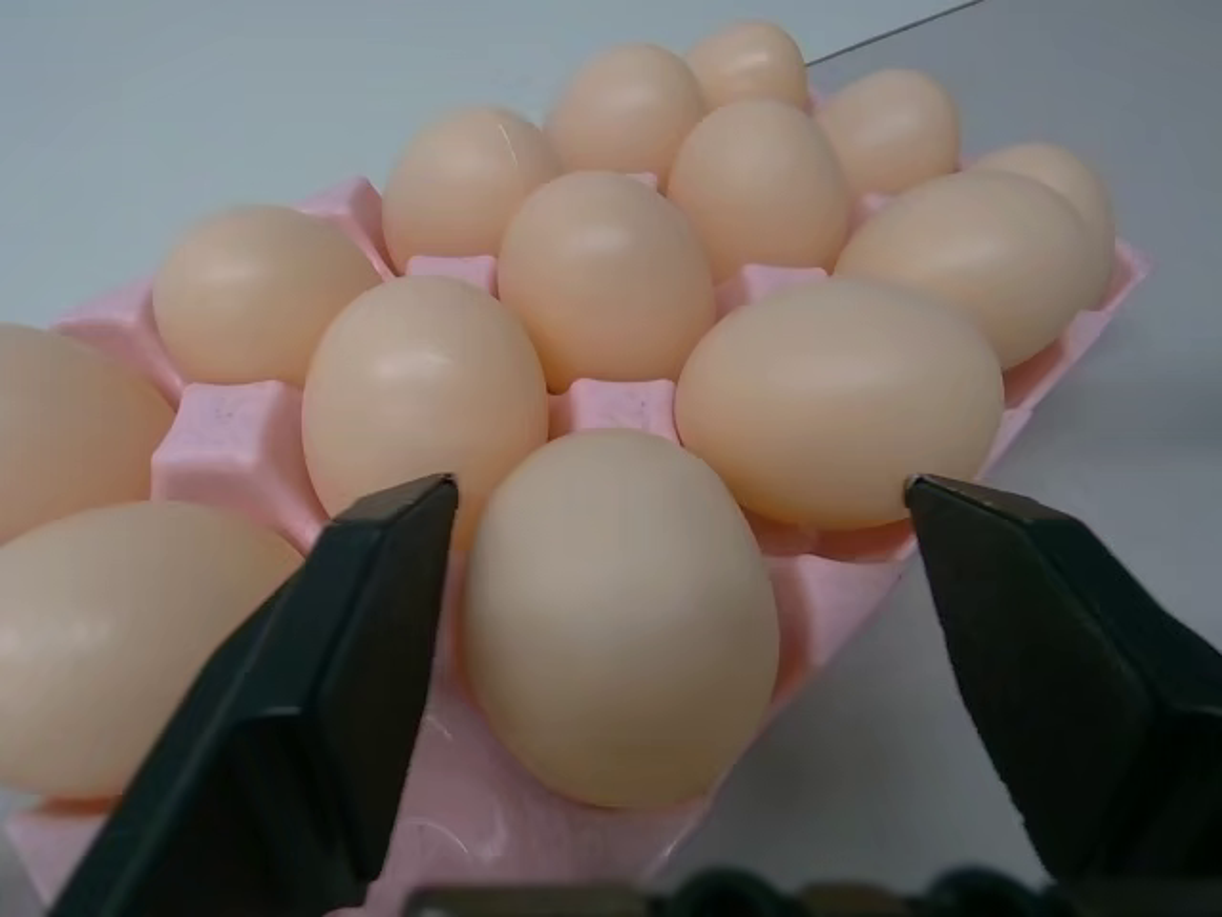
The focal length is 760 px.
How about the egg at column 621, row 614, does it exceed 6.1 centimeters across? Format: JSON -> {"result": false}
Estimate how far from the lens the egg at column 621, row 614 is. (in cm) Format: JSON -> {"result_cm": 8}
